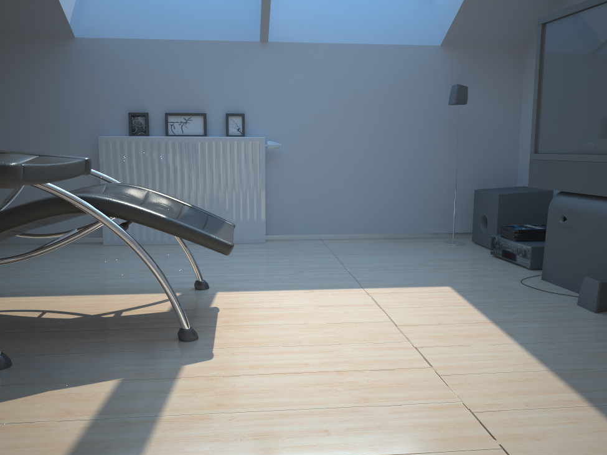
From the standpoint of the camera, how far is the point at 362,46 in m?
4.19

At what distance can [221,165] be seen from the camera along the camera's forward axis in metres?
4.07

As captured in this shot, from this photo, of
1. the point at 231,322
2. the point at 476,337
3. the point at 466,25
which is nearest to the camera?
the point at 476,337

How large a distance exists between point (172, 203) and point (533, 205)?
255cm

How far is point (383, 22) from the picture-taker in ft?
14.1

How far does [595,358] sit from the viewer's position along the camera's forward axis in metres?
1.93

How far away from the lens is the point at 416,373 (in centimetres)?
179

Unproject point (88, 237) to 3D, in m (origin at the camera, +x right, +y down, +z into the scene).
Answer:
(-1.62, 0.08, 4.16)

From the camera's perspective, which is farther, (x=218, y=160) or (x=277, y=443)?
(x=218, y=160)

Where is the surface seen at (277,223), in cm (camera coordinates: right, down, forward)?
(-20, -3, 431)

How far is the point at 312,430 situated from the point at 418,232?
3.19 meters

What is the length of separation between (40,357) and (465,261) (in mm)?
2559

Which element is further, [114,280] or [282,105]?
[282,105]

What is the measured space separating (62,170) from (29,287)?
1697mm

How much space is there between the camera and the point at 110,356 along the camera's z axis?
6.30ft

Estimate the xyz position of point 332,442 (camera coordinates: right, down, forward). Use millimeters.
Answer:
(71, 532, 1368)

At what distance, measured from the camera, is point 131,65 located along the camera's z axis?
13.2ft

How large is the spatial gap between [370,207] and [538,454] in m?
3.13

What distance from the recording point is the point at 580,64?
2800 mm

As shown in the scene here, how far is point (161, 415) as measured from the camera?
1.50m

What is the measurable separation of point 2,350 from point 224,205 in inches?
90.0

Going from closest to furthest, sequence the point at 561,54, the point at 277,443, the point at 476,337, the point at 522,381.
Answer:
the point at 277,443 < the point at 522,381 < the point at 476,337 < the point at 561,54

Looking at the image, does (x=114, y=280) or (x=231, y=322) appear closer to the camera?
(x=231, y=322)
